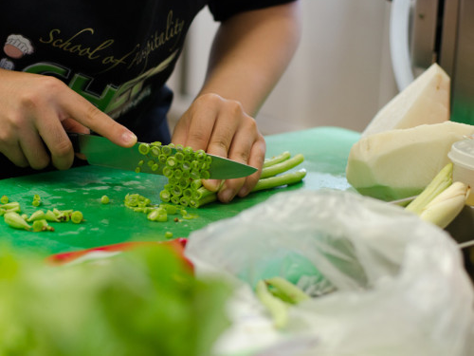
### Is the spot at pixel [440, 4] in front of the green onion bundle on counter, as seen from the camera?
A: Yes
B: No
B

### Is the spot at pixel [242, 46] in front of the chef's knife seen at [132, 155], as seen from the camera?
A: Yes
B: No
B

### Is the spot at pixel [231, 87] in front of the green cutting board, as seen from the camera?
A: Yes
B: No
B

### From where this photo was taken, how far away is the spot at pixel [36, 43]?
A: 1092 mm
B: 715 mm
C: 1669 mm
A

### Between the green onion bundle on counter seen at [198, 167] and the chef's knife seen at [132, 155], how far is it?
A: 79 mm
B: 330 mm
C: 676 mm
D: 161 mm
A

